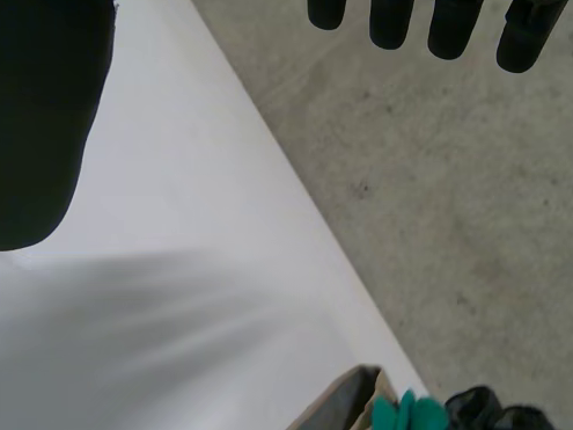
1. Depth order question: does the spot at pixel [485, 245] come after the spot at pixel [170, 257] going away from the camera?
Yes
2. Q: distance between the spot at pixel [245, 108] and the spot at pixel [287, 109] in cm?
~7cm
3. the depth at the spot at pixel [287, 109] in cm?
~71cm
